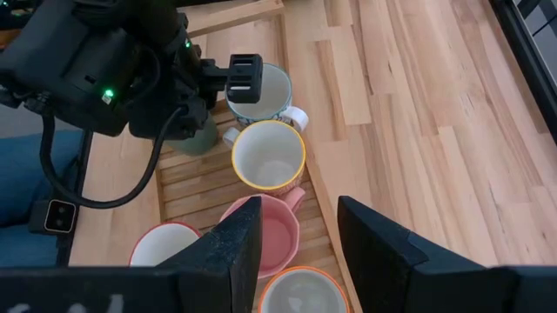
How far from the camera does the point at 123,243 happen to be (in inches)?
16.29

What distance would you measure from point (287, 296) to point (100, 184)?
0.348 meters

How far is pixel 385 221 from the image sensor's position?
0.082 meters

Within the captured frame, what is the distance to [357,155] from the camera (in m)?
0.432

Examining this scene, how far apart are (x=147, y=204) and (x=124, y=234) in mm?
52

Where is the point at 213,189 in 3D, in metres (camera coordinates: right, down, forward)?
(-0.097, 0.047, 0.430)

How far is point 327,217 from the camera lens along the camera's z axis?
385 mm

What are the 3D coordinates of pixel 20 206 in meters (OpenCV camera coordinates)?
(-0.575, 0.109, 0.626)

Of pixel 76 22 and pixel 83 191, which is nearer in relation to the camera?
pixel 76 22

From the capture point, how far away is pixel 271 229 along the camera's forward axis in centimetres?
38.9

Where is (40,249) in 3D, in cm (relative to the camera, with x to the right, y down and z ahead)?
(-45.5, 17.7, 53.7)

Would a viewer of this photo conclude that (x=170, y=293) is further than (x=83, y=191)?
No

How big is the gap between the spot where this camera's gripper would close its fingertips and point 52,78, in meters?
0.171

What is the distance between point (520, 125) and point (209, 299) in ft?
1.789

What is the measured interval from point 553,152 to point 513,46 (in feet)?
0.635

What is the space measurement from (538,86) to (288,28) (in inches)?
16.56

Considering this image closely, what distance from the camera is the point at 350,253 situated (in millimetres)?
93

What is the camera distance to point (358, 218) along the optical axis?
0.085 metres

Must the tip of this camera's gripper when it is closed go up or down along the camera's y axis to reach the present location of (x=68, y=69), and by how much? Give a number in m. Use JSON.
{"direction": "up", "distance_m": 0.074}

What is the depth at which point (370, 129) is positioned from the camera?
1.461 ft

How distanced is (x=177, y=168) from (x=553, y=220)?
1.769 feet

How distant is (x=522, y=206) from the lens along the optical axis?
15.17 inches

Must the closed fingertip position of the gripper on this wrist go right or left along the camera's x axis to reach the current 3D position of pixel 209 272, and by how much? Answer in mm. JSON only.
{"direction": "left", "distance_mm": 22}

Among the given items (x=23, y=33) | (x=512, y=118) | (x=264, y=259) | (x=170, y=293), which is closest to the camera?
(x=170, y=293)

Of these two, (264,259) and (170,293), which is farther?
(264,259)

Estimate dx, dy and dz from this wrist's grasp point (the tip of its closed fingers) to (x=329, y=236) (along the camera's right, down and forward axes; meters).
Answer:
(0.060, 0.087, 0.271)

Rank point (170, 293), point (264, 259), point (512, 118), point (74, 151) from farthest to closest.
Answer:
point (74, 151)
point (512, 118)
point (264, 259)
point (170, 293)
